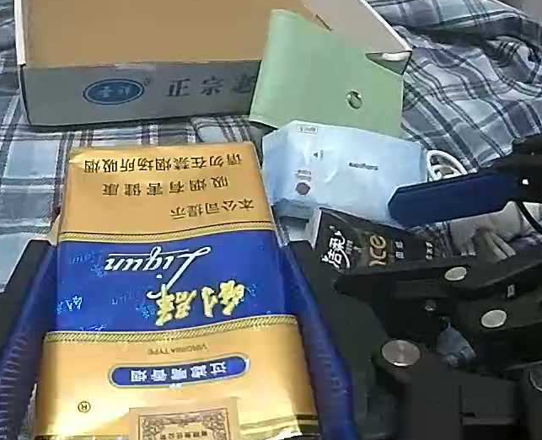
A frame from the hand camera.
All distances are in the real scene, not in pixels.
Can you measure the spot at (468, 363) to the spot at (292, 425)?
0.133 m
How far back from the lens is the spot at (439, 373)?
0.081 m
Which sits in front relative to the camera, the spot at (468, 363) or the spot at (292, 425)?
The spot at (292, 425)
